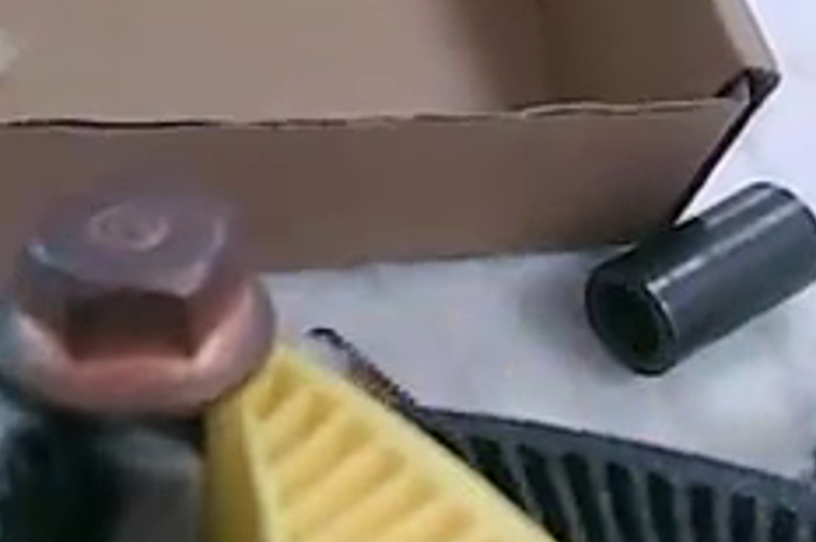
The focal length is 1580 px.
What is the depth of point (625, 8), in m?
0.241
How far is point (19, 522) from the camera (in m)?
0.103
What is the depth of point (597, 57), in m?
0.245
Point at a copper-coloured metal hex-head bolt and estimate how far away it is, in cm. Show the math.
Pixel: (131, 309)
Edges: (129, 197), (129, 414)
Apparent span = 414 − 197 = 217 px
Real span ≈ 1.6 cm
Distance = focal length × real span / apparent span = 1580 × 1.6 / 217 = 11.6 cm
